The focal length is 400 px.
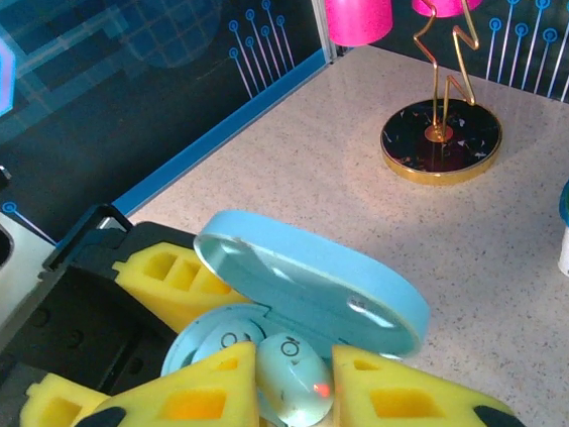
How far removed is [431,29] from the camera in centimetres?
62.8

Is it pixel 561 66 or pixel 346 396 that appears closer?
pixel 346 396

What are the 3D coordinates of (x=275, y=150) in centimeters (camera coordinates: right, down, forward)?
(-1.4, -9.9, 63.2)

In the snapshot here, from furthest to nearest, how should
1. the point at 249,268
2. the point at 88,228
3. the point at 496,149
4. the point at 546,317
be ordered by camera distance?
1. the point at 496,149
2. the point at 546,317
3. the point at 88,228
4. the point at 249,268

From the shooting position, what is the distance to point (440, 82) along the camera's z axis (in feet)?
2.06

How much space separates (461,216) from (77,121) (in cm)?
54.4

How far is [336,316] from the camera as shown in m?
0.10

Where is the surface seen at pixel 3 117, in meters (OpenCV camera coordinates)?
(-0.369, -0.126, 0.522)

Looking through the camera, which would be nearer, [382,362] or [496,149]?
[382,362]

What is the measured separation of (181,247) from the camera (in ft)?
0.45

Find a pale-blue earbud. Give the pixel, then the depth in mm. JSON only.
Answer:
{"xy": [295, 382], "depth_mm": 84}

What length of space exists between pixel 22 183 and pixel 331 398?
63.0 centimetres

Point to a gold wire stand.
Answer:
(441, 139)

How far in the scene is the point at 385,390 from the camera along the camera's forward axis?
69mm

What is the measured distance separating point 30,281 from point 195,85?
0.58 m

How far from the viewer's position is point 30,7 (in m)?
0.49

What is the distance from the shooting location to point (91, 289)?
0.15 meters

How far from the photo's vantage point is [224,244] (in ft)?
0.32

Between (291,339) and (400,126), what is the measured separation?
517 mm
